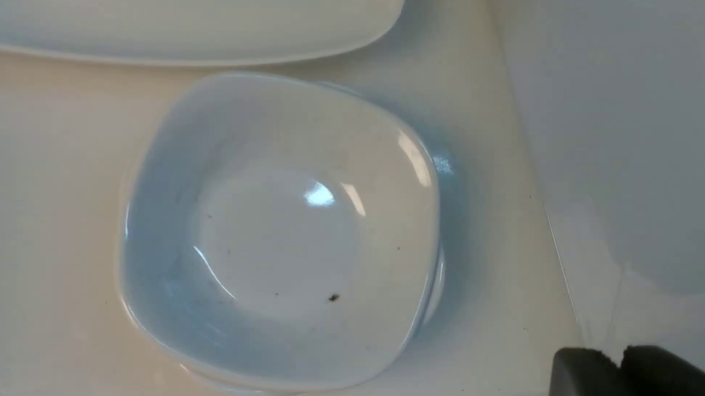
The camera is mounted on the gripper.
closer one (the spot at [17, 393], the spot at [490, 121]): The spot at [17, 393].
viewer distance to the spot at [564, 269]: 321 millimeters.
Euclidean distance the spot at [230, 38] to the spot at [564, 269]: 197 millimeters.
